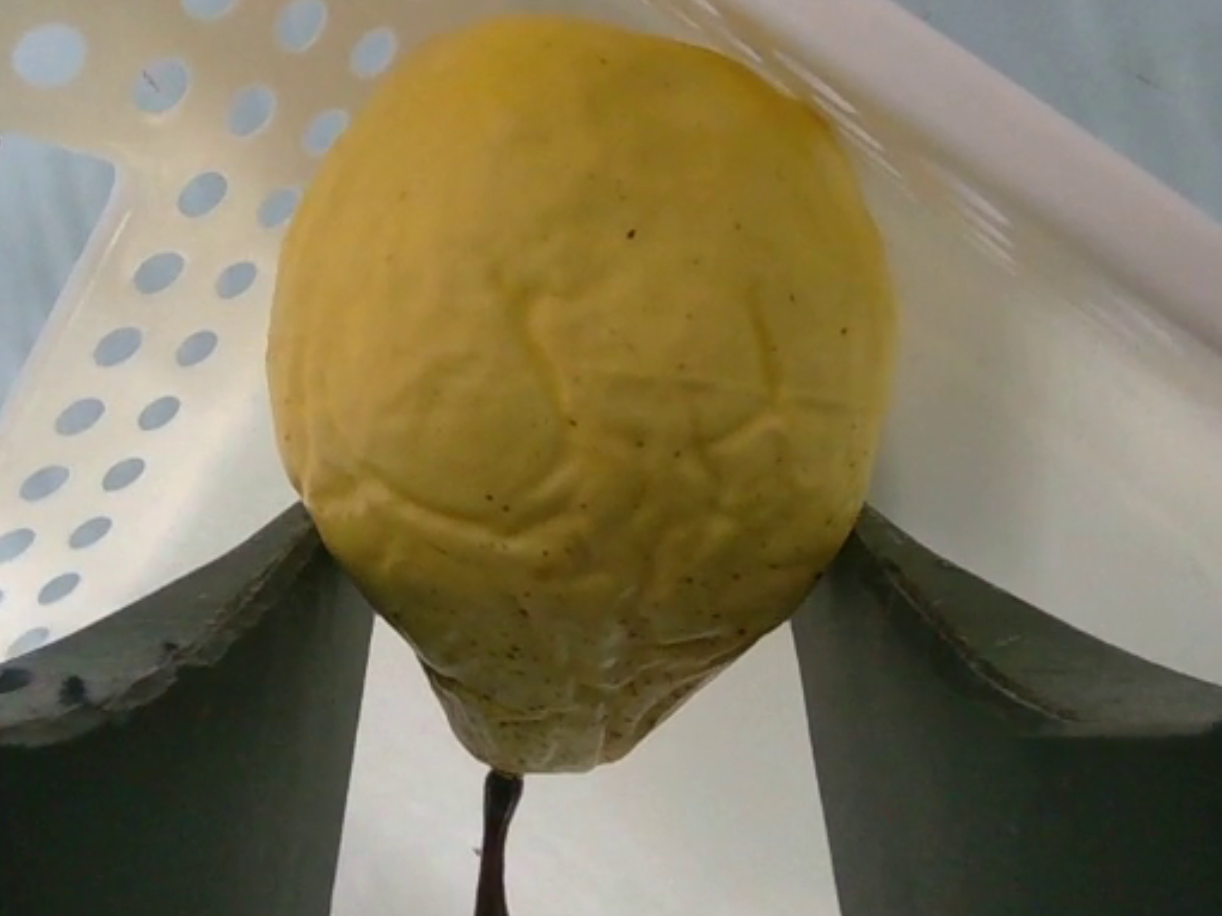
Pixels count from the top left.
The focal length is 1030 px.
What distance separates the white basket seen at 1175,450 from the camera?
Depth: 13.2 centimeters.
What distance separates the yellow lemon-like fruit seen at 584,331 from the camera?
Depth: 9.3 centimeters.
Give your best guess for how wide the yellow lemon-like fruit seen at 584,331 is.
I'd say 6.6 centimeters.
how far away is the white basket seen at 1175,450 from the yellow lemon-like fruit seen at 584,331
Around 8.6 centimeters.
